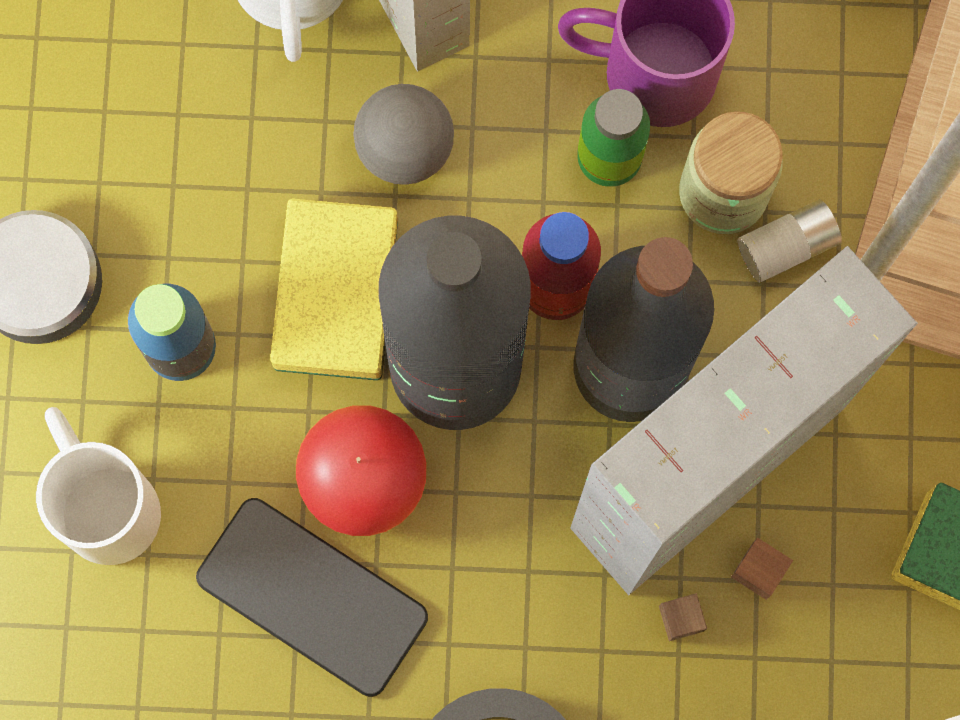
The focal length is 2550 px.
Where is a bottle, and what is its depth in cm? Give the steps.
Location: (642, 329)
Edge pixels: (586, 301), (698, 355)
Apparent span = sqrt((698 - 586)**2 + (355 - 301)**2) = 124 px
True span ~ 7.4 cm
Distance = focal length * true span / apparent span = 2550 * 7.4 / 124 = 152.2 cm
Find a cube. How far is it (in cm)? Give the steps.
Location: (762, 568)
Edge pixels: (749, 588), (774, 549)
Apparent span = sqrt((774 - 749)**2 + (588 - 549)**2) = 46 px
True span ~ 3.0 cm
Distance = focal length * true span / apparent span = 2550 * 3.0 / 46 = 166.3 cm
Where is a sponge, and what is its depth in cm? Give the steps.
Location: (332, 289)
Edge pixels: (325, 375), (343, 203)
Apparent span = sqrt((343 - 325)**2 + (375 - 203)**2) = 173 px
True span ~ 11.5 cm
Distance = focal length * true span / apparent span = 2550 * 11.5 / 173 = 169.5 cm
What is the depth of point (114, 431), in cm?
168.7
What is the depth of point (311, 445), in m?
1.621
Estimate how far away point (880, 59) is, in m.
1.739
